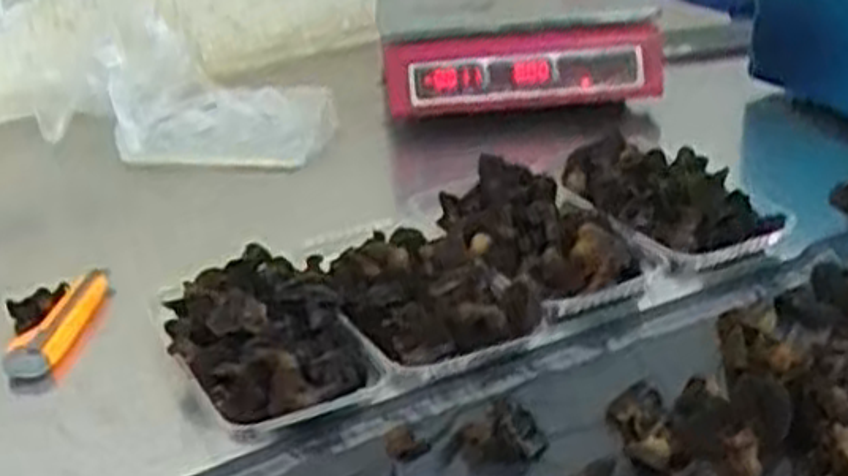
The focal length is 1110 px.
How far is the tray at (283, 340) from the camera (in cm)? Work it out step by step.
Endpoints: (245, 246), (340, 409)
True size ≈ 13.8 cm
Size in the image = √((340 - 245)² + (409 - 246)²) = 189 px
Distance = focal length × true size / size in the image = 1110 × 13.8 / 189 = 81.0 cm
